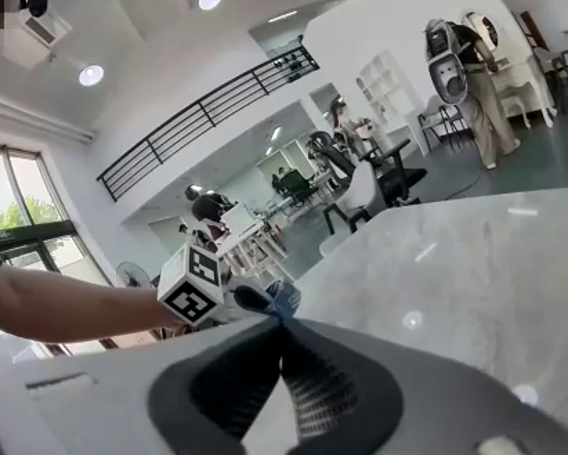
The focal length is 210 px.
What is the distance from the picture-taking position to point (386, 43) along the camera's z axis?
8.610 feet

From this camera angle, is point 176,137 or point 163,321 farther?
point 176,137

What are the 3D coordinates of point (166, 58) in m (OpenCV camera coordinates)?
(-3.014, -4.277, 3.948)

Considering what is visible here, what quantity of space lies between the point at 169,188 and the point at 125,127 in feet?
6.470

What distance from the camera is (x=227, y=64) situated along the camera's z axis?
14.192 ft

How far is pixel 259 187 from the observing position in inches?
336.68

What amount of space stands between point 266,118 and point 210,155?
1610 mm

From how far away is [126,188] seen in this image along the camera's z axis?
440.8cm

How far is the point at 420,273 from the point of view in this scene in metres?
0.332

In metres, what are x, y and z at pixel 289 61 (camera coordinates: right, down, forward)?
(0.169, -4.582, 4.798)

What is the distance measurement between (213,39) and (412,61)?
482.3 centimetres

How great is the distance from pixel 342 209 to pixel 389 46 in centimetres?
342.9

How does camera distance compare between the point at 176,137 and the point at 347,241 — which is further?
the point at 176,137

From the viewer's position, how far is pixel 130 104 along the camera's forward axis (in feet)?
13.167

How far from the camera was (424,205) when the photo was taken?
499 millimetres

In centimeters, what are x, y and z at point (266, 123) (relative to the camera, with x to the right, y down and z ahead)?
(-45.8, -265.2, 495.8)

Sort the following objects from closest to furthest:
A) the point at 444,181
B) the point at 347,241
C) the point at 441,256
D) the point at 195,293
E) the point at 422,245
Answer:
the point at 195,293 → the point at 441,256 → the point at 422,245 → the point at 347,241 → the point at 444,181

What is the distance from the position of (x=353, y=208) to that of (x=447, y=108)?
9.543ft

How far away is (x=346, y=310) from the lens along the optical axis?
1.243 feet

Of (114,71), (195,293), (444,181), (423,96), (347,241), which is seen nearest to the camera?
(195,293)

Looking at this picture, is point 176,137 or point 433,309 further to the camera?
point 176,137

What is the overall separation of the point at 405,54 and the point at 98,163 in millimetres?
7077

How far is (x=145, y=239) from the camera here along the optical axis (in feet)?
16.565
